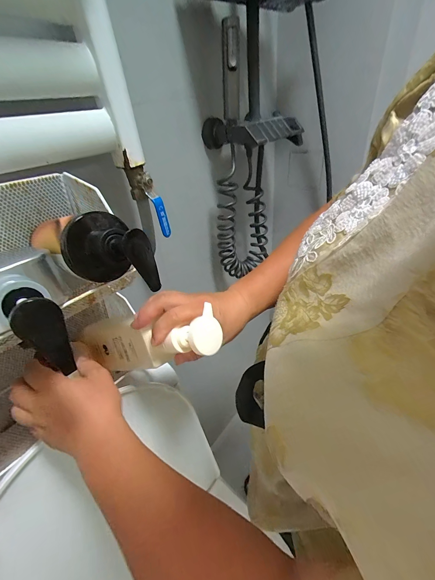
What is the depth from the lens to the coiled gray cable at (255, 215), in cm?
66.1
